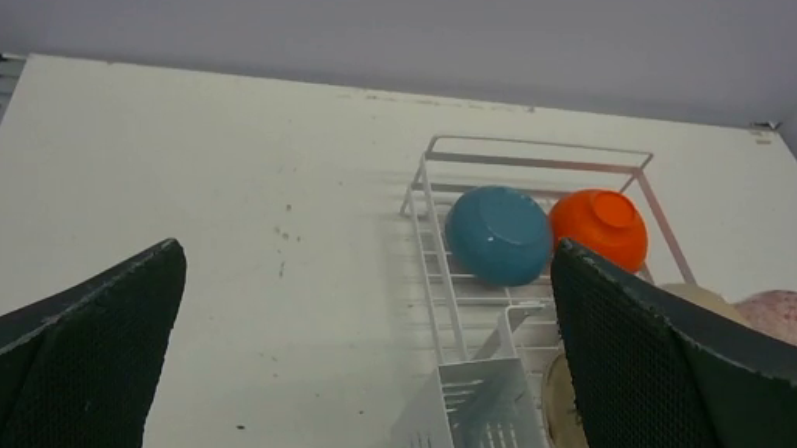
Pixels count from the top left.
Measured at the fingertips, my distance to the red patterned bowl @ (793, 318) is 254 mm.
